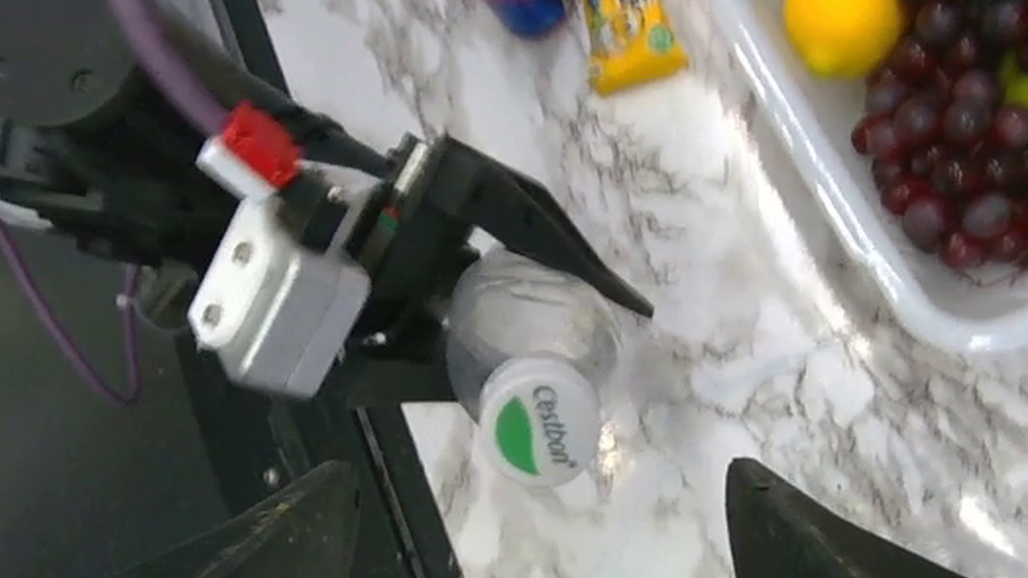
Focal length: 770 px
If you put the yellow lemon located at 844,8 next to the white-green cap located at 537,404 on a table, which would be longer? yellow lemon
Which way across the photo must the yellow lemon be dragged so that it reaches the white-green cap located at 537,404? Answer right or left. left
Which direction on screen, down or up, brings the white-green cap located at 537,404 to the yellow lemon? up
If the gripper picked up the yellow lemon, would it bring it closer to the camera or farther from the camera to place it at the white-green cap located at 537,404? closer
